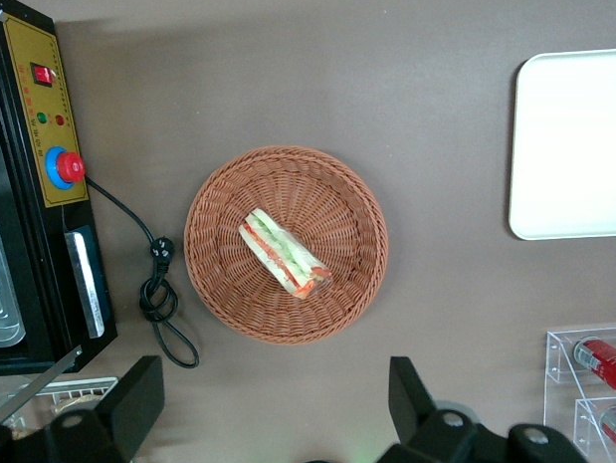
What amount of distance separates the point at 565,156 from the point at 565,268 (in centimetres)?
17.4

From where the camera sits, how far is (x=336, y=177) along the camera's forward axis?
53.9 centimetres

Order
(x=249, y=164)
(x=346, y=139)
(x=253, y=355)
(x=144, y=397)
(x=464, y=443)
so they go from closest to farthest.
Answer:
(x=464, y=443) → (x=144, y=397) → (x=249, y=164) → (x=346, y=139) → (x=253, y=355)

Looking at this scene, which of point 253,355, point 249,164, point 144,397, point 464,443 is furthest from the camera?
point 253,355

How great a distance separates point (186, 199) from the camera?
23.55 inches

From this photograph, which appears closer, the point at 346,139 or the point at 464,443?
the point at 464,443

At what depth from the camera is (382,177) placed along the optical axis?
584 mm

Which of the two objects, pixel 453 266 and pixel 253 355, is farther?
pixel 253 355

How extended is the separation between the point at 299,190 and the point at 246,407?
0.391 meters

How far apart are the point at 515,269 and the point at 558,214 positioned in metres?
0.103

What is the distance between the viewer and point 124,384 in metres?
0.123

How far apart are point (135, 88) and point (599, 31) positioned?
66.0 centimetres

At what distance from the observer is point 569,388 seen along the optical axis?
642 mm

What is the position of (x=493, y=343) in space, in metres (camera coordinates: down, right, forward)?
(0.184, 0.306, 0.631)

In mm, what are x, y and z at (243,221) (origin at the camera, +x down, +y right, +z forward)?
(-15, -98, 588)

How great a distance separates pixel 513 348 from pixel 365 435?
0.958 feet

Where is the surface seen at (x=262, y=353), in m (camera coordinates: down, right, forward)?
(0.206, -0.077, 0.646)

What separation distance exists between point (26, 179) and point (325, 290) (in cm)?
42.6

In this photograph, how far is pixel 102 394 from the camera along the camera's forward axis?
2.164 feet

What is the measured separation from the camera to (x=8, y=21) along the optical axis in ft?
1.499

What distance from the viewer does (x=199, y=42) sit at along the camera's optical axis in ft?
1.817

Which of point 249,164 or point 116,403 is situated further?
point 249,164

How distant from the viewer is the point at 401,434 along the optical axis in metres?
0.126
